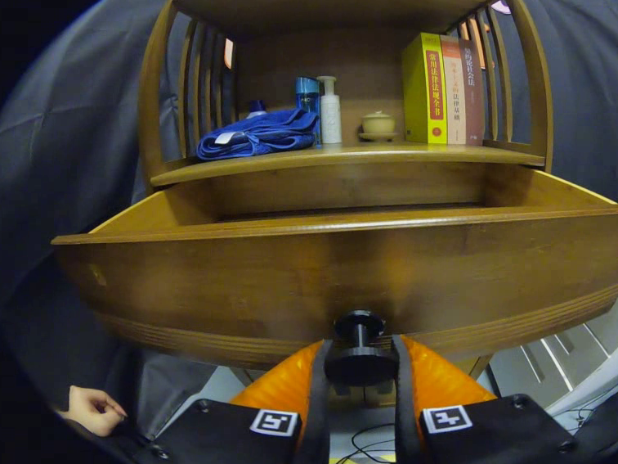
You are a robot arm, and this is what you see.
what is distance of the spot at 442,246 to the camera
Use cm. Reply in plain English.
Somewhere near 13.1 cm.

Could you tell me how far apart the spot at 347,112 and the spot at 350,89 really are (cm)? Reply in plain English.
I'd say 7.3 cm.

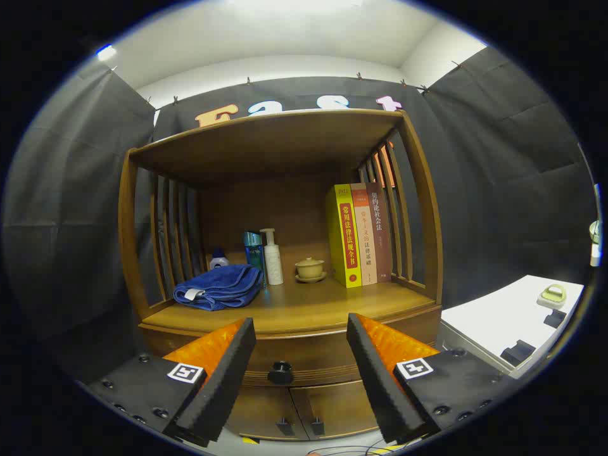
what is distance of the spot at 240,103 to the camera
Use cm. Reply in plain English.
Somewhere near 131.8 cm.

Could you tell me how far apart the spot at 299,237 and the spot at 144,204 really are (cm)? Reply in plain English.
I'd say 98.6 cm.

